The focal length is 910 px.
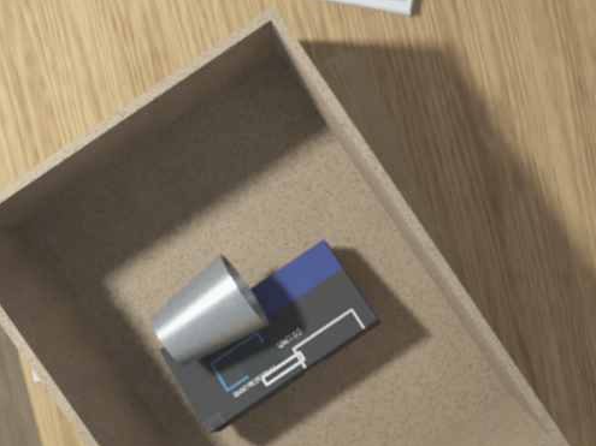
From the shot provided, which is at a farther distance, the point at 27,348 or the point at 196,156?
the point at 196,156

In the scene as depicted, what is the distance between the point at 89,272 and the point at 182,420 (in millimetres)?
163

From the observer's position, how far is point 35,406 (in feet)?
2.818

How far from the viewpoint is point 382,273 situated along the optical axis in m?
0.846

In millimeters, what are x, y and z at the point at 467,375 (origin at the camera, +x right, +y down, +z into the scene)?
(159, 144, 851)

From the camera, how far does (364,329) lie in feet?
2.612

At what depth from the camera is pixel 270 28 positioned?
701 mm

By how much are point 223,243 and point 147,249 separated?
70 mm

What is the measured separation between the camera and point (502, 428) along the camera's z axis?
30.61 inches

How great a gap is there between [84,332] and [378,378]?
27.2 centimetres

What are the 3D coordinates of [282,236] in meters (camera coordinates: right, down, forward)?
(-0.014, 0.012, 0.845)

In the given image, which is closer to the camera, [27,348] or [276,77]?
[27,348]

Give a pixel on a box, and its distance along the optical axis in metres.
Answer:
(283, 349), 0.794 metres

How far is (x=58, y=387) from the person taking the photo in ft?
2.248

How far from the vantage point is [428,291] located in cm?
84.7

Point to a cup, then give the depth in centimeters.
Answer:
[208, 313], 74.1 centimeters

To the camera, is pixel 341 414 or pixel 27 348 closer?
pixel 27 348

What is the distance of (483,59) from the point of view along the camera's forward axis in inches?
33.00

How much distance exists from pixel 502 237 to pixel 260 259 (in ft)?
0.747
